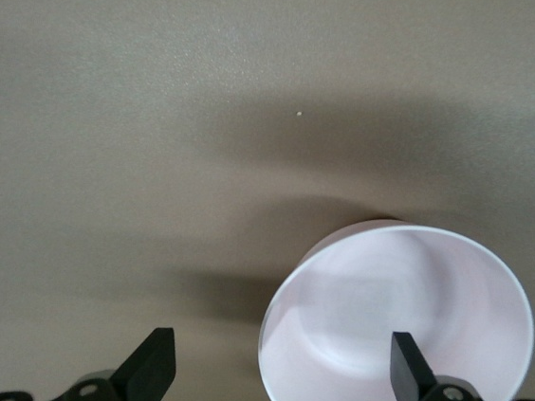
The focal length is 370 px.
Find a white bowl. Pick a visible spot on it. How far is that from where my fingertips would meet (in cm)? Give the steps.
Where the fingertips would meet: pixel (283, 352), depth ≈ 16.4 cm
White bowl: pixel (378, 278), depth ≈ 19.5 cm
Ahead = object depth - fingertip depth = 19.5 - 16.4 = 3.1 cm
Right of the fingertips ≈ 4.8 cm
Down from the fingertips ≈ -2.8 cm
Distance = √(ahead² + right² + down²) = √(3.1² + 4.8² + (-2.8)²) = 6.4 cm
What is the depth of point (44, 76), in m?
0.168
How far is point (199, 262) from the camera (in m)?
0.193
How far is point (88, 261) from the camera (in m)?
0.192
